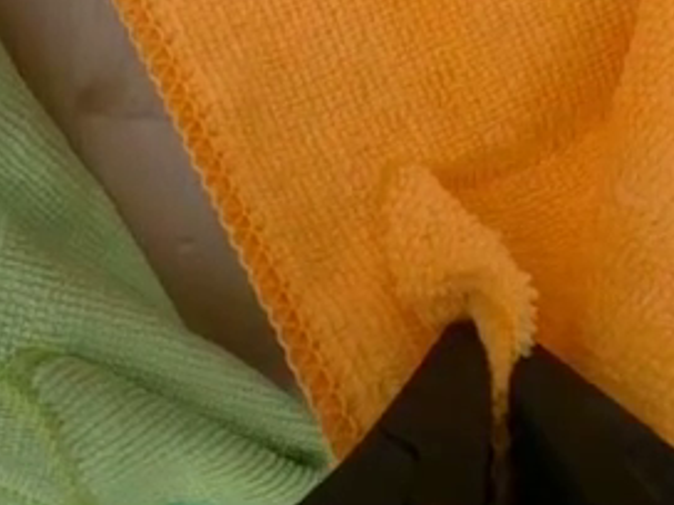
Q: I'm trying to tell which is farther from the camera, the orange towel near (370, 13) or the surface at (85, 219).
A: The surface at (85, 219), I'd say.
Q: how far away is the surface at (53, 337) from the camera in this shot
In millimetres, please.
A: I'd estimate 154 millimetres.
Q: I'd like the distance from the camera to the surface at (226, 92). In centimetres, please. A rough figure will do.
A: I'd estimate 13 centimetres.
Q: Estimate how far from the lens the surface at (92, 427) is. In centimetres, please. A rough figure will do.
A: 15 centimetres, roughly.
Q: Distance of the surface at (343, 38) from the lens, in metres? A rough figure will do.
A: It's roughly 0.14 metres from the lens.
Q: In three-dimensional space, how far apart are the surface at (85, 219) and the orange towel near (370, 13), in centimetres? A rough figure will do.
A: I get 7 centimetres.
